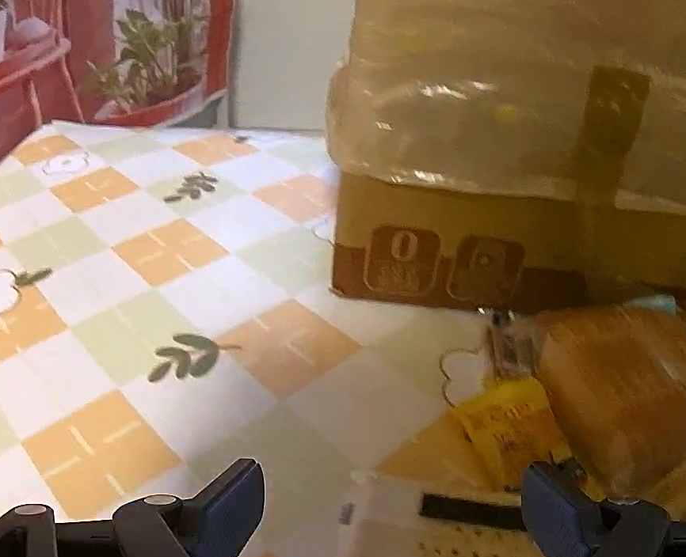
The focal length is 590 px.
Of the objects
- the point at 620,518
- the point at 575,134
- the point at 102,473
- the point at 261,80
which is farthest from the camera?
the point at 261,80

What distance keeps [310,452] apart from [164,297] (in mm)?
130

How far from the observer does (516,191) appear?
27.0 cm

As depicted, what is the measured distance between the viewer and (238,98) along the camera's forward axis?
165.1 cm

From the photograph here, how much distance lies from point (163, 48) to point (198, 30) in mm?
115

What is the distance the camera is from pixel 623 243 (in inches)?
11.20

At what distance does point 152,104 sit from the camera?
1.20m

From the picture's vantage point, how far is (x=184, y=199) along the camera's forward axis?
0.41m

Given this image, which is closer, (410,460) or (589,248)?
(410,460)

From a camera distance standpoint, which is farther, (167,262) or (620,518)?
(167,262)

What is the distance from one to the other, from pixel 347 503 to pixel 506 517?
0.209 ft

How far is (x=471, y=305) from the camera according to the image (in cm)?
32.1

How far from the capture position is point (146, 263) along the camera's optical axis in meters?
0.34

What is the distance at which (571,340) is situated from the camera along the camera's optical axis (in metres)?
0.26

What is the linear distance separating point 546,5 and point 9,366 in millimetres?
302

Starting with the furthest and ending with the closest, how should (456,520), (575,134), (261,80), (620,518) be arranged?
1. (261,80)
2. (575,134)
3. (456,520)
4. (620,518)

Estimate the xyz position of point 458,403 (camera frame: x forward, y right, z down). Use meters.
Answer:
(0.272, 0.054, 0.059)

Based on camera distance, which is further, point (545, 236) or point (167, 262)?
point (167, 262)

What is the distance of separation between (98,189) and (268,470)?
10.72 inches

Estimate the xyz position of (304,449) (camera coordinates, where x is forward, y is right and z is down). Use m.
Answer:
(0.247, -0.017, 0.073)

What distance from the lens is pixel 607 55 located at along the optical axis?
227 millimetres

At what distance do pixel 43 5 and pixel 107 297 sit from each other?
815mm

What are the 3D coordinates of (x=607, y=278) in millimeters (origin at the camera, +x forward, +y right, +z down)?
(300, 143, -2)
